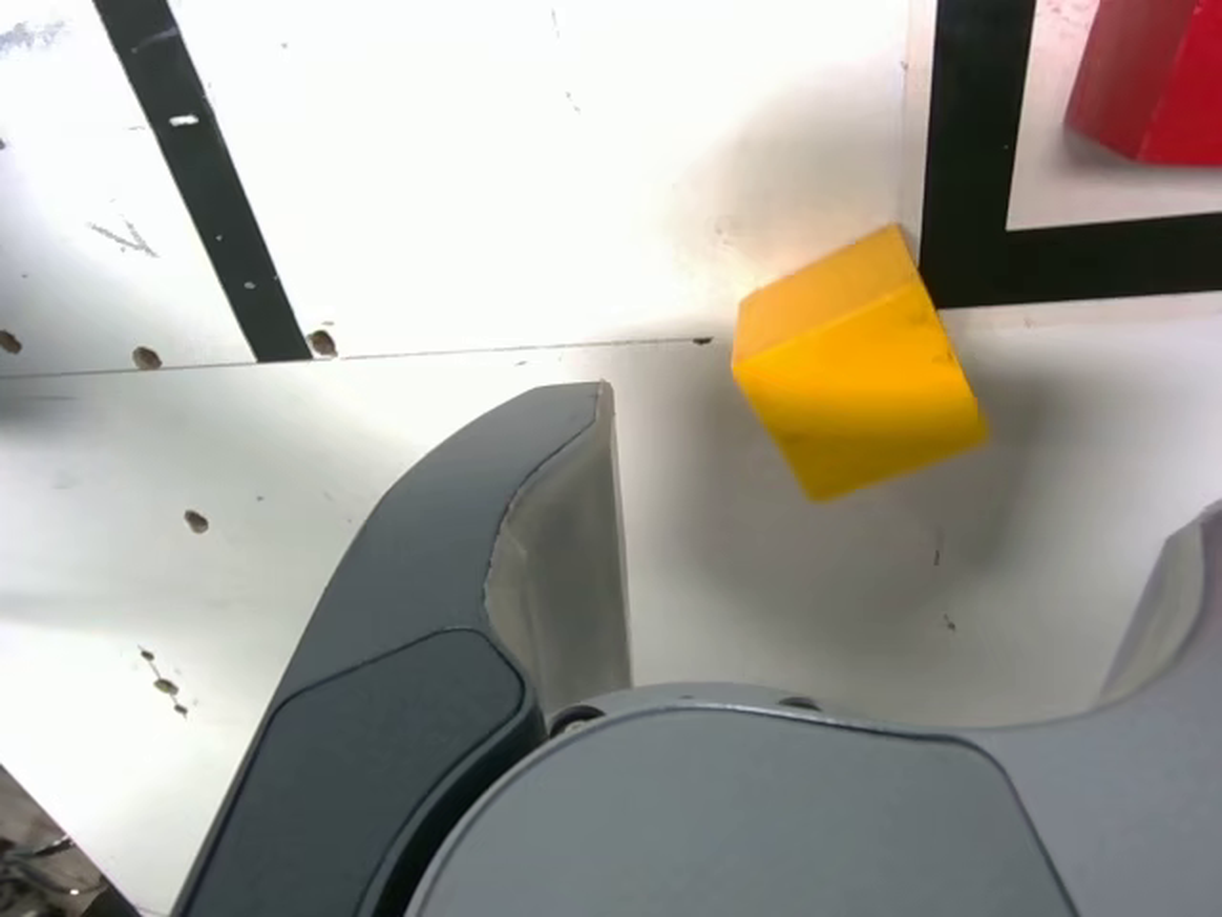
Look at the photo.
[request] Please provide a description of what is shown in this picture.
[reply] A grey robotic gripper is positioned over a worn white surface marked with stripes, with a yellow cube ahead of its open jaws and part of a red block at the upper right.
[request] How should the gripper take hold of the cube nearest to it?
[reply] Align the jaws with two opposite faces.
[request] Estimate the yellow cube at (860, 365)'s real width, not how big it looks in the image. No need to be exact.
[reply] Roughly 4 centimeters.
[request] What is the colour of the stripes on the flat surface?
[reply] The stripes are black.
